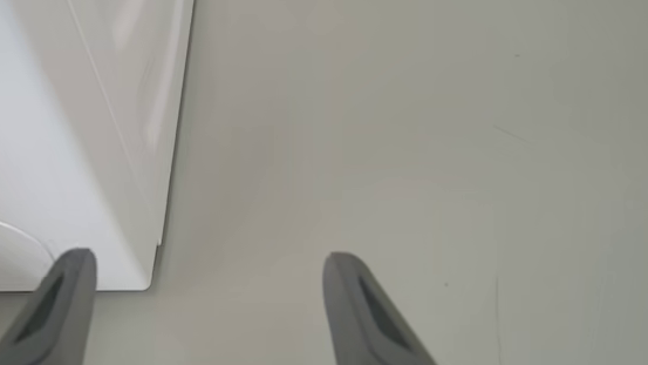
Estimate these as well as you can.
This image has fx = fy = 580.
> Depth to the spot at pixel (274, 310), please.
39.4 cm
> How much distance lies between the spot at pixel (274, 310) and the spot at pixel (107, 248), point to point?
12.3 cm
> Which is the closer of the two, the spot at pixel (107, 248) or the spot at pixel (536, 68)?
the spot at pixel (107, 248)
